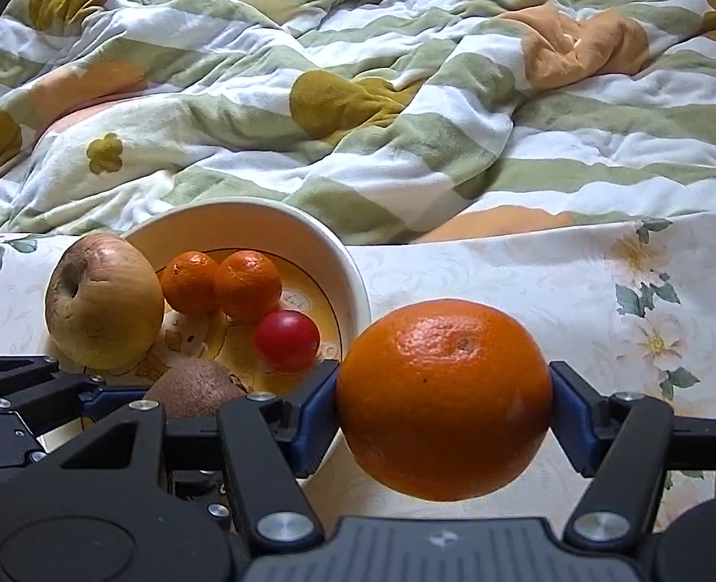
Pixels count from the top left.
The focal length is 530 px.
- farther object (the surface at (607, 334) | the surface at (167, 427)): The surface at (607, 334)
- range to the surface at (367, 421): 0.113 m
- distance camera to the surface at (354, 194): 0.510 m
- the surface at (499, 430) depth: 0.105 m
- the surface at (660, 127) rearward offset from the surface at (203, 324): 0.278 m
